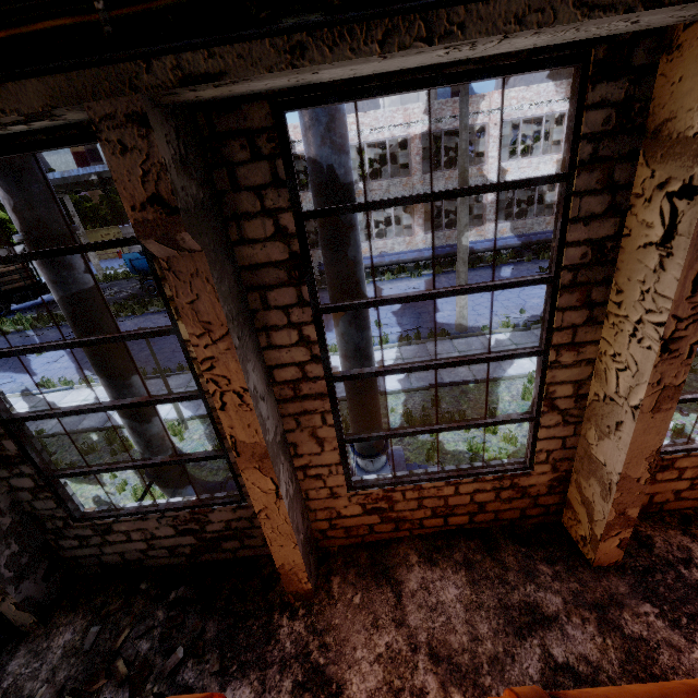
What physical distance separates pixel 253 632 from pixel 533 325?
499 inches

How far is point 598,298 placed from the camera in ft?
13.5

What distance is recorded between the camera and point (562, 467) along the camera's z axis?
211 inches

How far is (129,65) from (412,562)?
6.66 m

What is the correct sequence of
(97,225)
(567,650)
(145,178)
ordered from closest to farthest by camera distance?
(145,178), (567,650), (97,225)

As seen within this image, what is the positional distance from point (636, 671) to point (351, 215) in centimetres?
663

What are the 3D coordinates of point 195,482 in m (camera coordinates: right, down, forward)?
(-3.12, 2.72, 7.11)

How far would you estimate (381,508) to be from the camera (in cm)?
569

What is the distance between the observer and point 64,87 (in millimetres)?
2314

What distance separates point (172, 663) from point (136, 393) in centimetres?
396

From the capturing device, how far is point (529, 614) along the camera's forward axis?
477cm

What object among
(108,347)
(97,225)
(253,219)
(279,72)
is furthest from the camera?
(97,225)

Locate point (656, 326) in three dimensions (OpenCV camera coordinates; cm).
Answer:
(310, -23, 353)

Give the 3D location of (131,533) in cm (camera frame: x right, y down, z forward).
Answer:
(-363, 309, 583)

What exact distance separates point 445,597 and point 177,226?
5837 mm

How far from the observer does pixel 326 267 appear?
501 cm

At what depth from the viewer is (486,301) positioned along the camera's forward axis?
1623 cm

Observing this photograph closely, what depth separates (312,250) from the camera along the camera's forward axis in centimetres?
2300

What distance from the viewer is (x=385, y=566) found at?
559 cm

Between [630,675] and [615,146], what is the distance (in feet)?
19.6

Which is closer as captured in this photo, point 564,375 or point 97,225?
point 564,375

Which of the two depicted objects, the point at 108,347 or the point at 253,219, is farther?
the point at 108,347

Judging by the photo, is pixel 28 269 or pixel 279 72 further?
pixel 28 269
